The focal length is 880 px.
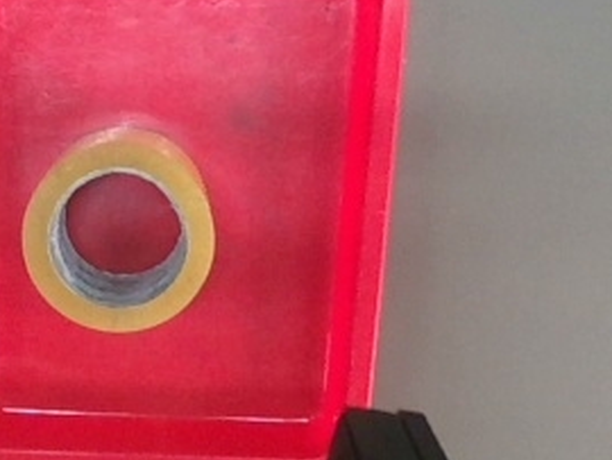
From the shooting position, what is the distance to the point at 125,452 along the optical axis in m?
0.56

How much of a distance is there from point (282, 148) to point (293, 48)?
61 millimetres

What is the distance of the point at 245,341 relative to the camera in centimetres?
57.4

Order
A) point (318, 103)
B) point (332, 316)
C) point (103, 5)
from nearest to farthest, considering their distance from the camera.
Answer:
1. point (103, 5)
2. point (318, 103)
3. point (332, 316)

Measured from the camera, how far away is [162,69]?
51.6 cm

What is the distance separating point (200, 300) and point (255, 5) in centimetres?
18.8

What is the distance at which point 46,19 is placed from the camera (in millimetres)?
498

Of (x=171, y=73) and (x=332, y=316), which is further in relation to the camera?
(x=332, y=316)

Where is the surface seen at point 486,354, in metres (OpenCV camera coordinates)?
(0.115, 0.080, 0.598)

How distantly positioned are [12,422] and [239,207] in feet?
0.66

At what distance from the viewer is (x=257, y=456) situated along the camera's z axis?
0.57 meters

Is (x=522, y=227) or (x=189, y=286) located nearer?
(x=189, y=286)

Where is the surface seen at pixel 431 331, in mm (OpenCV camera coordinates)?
(79, 65, 589)

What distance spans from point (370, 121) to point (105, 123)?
0.16 meters

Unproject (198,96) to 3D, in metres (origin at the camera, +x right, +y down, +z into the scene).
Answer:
(-0.065, -0.081, 0.524)

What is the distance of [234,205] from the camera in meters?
0.55

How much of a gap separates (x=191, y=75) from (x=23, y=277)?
166 millimetres

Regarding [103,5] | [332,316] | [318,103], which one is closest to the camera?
[103,5]

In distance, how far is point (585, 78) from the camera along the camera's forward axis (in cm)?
55.2

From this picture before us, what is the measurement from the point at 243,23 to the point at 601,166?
0.24 meters

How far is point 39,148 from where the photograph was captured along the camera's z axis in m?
0.52

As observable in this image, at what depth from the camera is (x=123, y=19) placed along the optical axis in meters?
0.50
